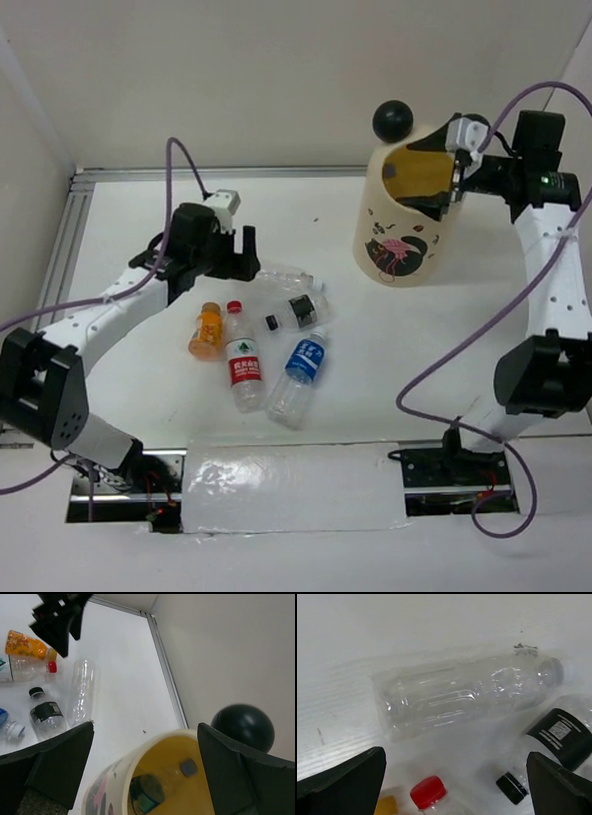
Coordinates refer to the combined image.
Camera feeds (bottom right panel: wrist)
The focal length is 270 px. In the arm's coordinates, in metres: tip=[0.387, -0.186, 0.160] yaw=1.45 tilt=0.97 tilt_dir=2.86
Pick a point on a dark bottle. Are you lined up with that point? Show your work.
Dark bottle: pixel (564, 735)
Spot straight below the gripper: (428, 750)
Error right in the picture: about 0.122 m
Error up in the picture: about 0.015 m
Picture right, in the arm's axes = (cos(yaw), sin(yaw)) = (cos(1.45), sin(1.45)) = (0.121, 0.993)
Picture up, in the arm's axes = (-sin(yaw), cos(yaw)) = (-0.993, 0.121)
Move = error right * picture right + error up * picture up = 0.122 * (0.121, 0.993) + 0.015 * (-0.993, 0.121) = (0.000, 0.123) m
New position = tip + move = (0.387, -0.186) + (0.000, 0.123) = (0.387, -0.063) m
Distance to move = sqrt(0.000^2 + 0.123^2) = 0.123 m
Lined up (within 0.02 m)? 0.123 >= 0.02, so no
